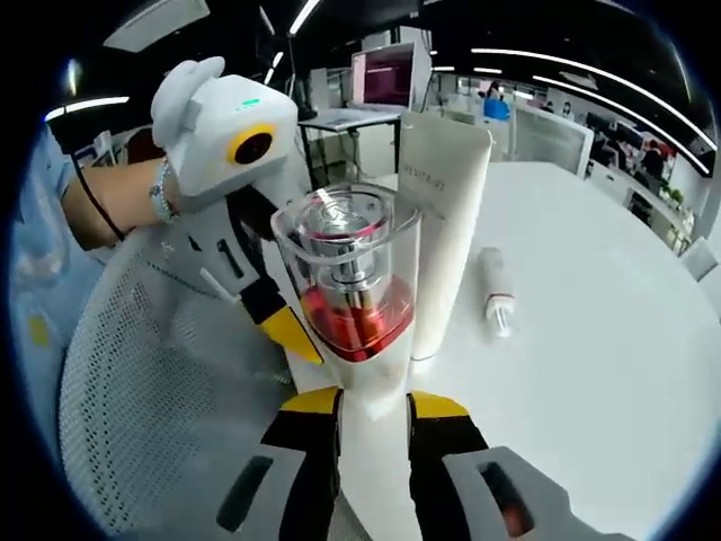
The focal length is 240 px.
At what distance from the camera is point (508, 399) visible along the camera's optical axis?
16.7 centimetres

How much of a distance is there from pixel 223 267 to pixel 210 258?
0.41 inches

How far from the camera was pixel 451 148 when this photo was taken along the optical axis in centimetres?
7.3

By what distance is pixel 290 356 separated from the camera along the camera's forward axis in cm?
20.9

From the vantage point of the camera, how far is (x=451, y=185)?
80 millimetres

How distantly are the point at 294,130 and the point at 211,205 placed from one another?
66mm

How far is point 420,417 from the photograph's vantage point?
82mm

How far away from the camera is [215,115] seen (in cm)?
6.6

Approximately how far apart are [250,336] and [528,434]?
28.6 centimetres

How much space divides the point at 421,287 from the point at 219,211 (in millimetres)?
126

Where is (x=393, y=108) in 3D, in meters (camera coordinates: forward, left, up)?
(0.580, -0.055, 0.522)

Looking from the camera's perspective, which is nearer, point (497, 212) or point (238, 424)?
point (238, 424)

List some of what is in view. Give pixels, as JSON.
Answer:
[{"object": "pump bottle", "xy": [356, 304]}, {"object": "basket", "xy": [147, 372]}]

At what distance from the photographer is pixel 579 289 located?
0.250 m

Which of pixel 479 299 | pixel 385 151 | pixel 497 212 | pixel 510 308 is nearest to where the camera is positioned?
pixel 510 308

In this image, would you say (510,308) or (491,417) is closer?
(491,417)

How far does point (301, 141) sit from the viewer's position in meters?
1.425

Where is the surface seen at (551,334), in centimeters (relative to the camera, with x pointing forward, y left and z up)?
(20.8, -19.6, -5.9)
